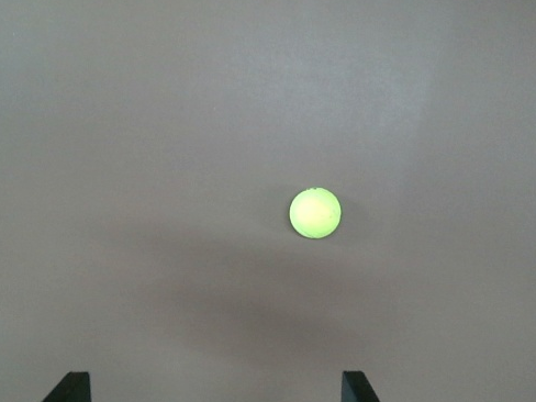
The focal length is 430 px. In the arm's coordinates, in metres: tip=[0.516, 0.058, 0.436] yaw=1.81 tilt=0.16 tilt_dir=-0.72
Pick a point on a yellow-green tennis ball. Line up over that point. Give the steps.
Yellow-green tennis ball: at (315, 209)
Spot straight below the gripper: (278, 207)
Gap right in the image ≈ 0.050 m
Gap up in the image ≈ 0.005 m
Image right, in the arm's axes = (cos(yaw), sin(yaw)) = (cos(1.81), sin(1.81)) = (-0.237, 0.972)
Image up, in the arm's axes = (-sin(yaw), cos(yaw)) = (-0.972, -0.237)
Move = gap right × image right + gap up × image up = 0.050 × (-0.237, 0.972) + 0.005 × (-0.972, -0.237) = (-0.017, 0.047) m
Goal = tip + move = (0.516, 0.058) + (-0.017, 0.047) = (0.499, 0.105) m
Length of the move = √((-0.017)² + 0.047²) = 0.050 m
Lined up already (within 0.02 m)? 0.050 ≥ 0.02, so no
